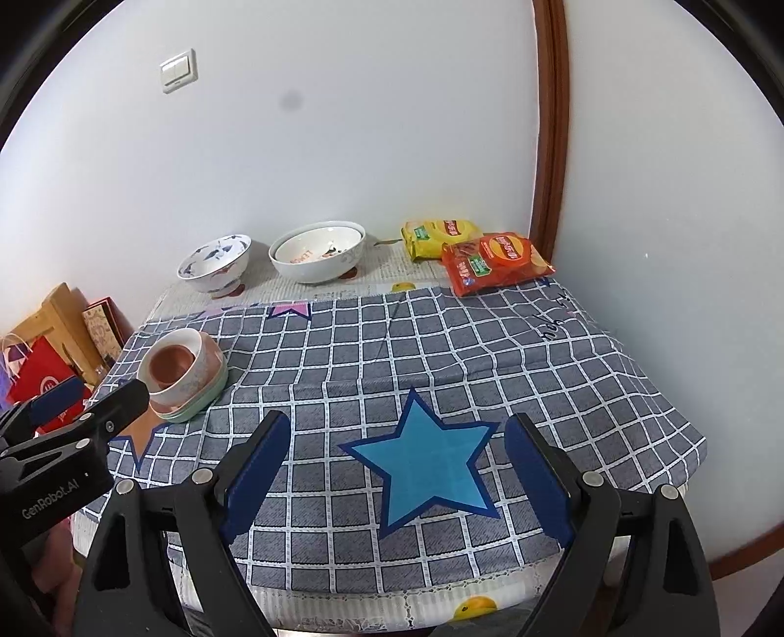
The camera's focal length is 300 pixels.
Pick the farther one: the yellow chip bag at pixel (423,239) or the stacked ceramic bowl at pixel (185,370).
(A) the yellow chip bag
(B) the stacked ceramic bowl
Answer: (A) the yellow chip bag
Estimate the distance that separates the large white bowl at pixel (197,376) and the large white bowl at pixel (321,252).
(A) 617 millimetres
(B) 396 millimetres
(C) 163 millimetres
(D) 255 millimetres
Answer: (B) 396 millimetres
